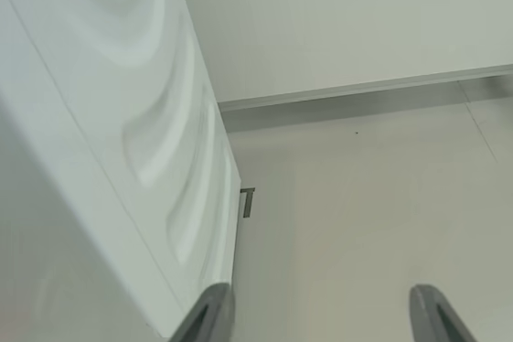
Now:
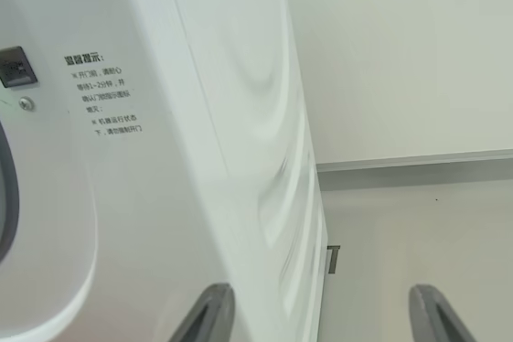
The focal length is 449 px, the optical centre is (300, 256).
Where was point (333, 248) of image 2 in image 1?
[247, 191]
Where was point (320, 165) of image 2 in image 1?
[224, 103]
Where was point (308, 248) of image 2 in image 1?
[211, 191]
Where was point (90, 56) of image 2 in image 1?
out of view
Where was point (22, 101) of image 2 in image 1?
out of view
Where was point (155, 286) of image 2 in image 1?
[0, 242]
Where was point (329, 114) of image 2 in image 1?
[232, 45]
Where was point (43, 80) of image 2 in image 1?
out of view
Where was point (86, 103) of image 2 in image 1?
out of view
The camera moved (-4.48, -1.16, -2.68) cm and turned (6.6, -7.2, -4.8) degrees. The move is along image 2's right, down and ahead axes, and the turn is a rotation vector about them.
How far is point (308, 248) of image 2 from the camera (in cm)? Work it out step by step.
In image 1: (211, 191)
Lens distortion: small
Corrected for the turn = (211, 191) rotated by (-6.6, 7.2, 4.8) degrees = (273, 239)
Disparity in x = 273 - 308 = -35 px
Pixels from centre = 273 - 300 = -27 px
Depth = (focal length · move right - pixels from centre · move ahead) / disparity = (449 · (-4.48) - (-27) · (-2.68)) / (-35) = (-2011.52 - 72.36) / (-35) = -2083.88 / (-35) = 59.5 cm
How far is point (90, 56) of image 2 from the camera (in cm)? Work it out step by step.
In image 1: out of view, so can't triangulate
Estimated depth ≈ 21.8 cm
